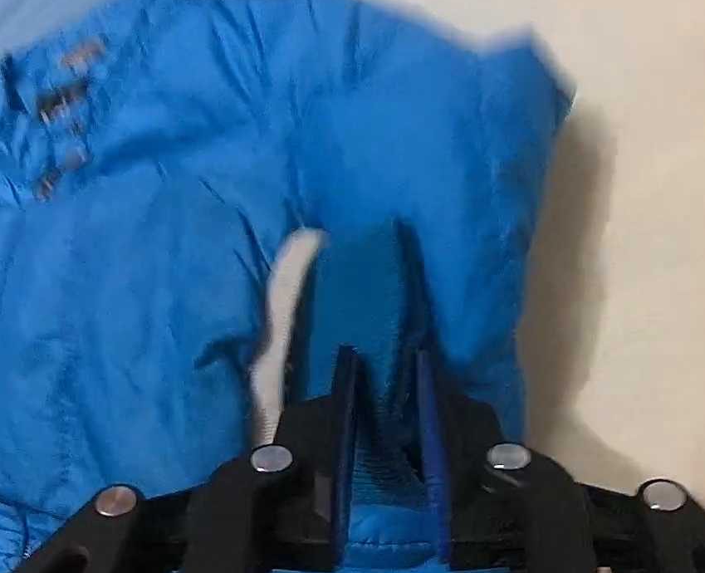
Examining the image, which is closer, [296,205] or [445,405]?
[445,405]

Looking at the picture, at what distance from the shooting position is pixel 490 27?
0.604 ft

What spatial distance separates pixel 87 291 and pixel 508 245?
15.0 centimetres

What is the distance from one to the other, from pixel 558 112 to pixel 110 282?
166 millimetres

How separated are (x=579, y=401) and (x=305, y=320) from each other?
0.09 metres

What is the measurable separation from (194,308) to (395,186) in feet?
0.23

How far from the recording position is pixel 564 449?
144 millimetres

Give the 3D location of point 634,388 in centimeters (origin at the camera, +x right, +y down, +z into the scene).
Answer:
(8.7, 3.4, 14.0)

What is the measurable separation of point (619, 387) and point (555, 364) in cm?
2.2

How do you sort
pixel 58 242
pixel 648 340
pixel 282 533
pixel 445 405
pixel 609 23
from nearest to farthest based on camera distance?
pixel 282 533
pixel 445 405
pixel 648 340
pixel 609 23
pixel 58 242

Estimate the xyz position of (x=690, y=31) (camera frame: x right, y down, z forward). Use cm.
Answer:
(13.6, -9.9, 15.3)

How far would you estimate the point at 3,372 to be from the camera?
18.0 cm

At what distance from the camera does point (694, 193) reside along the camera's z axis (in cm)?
14.3

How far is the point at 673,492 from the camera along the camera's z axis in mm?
64

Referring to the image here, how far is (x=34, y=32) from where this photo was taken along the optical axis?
32.9cm

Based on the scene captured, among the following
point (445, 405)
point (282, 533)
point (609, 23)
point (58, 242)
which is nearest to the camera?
point (282, 533)

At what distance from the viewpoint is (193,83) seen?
214 mm

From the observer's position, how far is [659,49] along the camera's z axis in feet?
0.51

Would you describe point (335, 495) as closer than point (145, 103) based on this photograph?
Yes

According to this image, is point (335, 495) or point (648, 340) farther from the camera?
point (648, 340)

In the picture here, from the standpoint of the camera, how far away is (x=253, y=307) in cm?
14.5

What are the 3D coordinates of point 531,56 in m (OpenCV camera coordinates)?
(0.055, -0.069, 0.137)

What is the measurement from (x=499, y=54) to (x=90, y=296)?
16.6 cm
